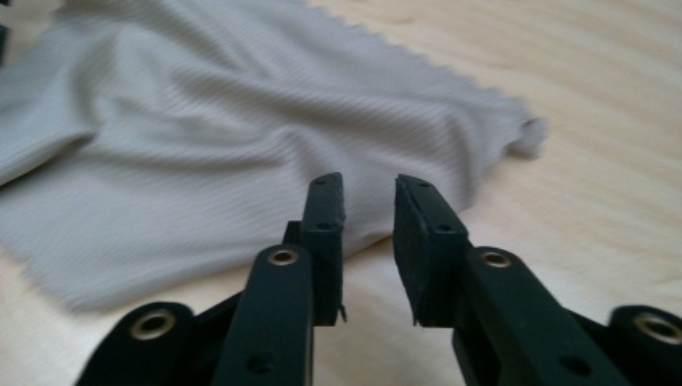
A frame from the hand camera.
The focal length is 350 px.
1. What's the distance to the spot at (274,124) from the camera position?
About 0.166 m.
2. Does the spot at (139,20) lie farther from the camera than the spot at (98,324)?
Yes.
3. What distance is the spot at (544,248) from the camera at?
About 0.146 m.
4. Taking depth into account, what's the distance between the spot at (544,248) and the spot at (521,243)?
About 0.009 m.
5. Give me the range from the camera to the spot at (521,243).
About 0.146 m.
